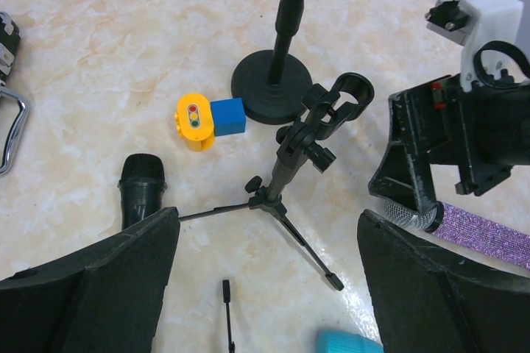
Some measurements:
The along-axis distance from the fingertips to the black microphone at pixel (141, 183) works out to 12.2 centimetres.
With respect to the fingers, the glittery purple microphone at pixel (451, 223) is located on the right.
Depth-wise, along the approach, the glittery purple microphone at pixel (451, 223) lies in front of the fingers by 10.9 centimetres.
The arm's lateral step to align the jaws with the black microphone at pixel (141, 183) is 12.6 centimetres left.
